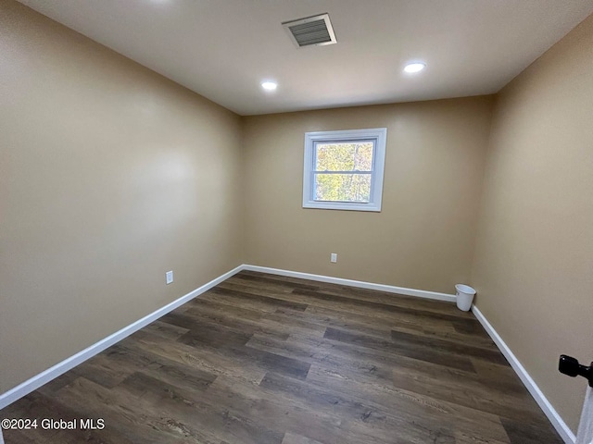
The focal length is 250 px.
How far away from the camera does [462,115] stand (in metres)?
2.70

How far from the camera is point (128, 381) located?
168 centimetres

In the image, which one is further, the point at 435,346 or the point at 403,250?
the point at 403,250

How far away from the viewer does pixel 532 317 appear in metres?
1.72

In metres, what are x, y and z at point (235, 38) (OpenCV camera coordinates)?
(-0.42, -1.27, 1.69)

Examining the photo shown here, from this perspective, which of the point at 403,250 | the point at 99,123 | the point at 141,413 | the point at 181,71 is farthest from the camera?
the point at 403,250

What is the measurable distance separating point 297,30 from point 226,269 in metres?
2.96

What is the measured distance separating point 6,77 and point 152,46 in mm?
867

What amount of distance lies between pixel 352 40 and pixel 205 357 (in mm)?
2594

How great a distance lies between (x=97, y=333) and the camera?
6.42ft

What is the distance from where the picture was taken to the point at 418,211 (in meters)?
2.98

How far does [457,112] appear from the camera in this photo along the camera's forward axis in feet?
8.89

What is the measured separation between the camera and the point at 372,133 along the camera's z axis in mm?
3033

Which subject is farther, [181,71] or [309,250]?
[309,250]

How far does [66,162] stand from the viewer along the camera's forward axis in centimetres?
169

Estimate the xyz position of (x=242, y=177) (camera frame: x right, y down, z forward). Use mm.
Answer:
(-827, -686, 3742)

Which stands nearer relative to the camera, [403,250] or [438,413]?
[438,413]

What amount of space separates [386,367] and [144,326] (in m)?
2.19

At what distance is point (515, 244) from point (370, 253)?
151 cm

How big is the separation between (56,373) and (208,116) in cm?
271

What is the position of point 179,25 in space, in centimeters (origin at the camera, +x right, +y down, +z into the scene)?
(-75, -126, 156)

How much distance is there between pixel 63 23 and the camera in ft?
5.22

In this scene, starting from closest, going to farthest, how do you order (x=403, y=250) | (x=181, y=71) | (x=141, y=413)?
(x=141, y=413)
(x=181, y=71)
(x=403, y=250)
